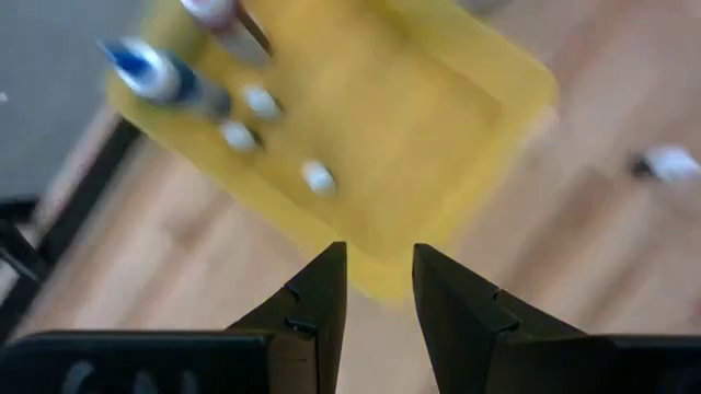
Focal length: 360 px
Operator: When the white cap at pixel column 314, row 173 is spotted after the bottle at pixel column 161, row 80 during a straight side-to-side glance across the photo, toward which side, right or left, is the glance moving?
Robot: right
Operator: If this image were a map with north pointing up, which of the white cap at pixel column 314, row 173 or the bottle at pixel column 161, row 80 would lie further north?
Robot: the bottle
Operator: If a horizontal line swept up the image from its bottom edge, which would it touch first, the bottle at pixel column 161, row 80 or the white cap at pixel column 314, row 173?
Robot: the white cap
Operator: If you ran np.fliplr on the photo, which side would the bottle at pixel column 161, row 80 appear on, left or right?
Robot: right
